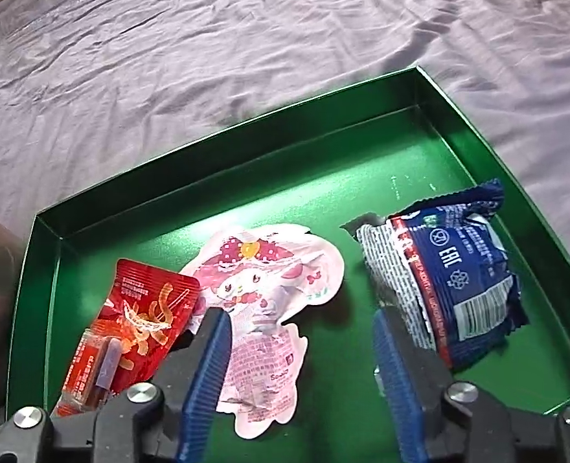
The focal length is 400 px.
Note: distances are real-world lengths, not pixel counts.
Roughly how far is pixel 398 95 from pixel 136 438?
0.254 m

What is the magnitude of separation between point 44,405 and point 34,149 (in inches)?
11.73

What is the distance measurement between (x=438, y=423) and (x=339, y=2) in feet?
1.404

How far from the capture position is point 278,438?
165 mm

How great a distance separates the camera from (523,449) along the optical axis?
62mm

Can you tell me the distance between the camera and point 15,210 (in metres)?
0.328

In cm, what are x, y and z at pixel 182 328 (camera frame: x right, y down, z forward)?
(-5.4, 5.1, 20.2)

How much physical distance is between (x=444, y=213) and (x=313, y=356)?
0.090 m

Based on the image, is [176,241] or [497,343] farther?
[176,241]

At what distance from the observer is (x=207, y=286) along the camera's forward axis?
0.706 feet

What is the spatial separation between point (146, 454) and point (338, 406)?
11.9cm

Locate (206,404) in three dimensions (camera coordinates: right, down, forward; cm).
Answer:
(-1.9, 4.2, 8.8)

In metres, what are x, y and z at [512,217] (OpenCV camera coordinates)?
(0.116, -0.006, 0.180)

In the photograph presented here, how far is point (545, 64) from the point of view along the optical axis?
9.86 inches

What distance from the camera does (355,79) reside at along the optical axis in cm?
28.3

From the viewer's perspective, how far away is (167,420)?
7.5cm

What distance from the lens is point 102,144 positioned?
13.08 inches

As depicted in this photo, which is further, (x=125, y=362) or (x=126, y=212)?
(x=126, y=212)

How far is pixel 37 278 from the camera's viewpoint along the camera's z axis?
0.245m

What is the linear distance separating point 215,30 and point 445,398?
1.536 feet

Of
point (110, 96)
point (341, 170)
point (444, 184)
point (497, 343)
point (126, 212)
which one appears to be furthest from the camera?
point (110, 96)

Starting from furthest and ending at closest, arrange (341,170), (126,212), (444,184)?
(126,212)
(341,170)
(444,184)

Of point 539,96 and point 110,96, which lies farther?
point 110,96
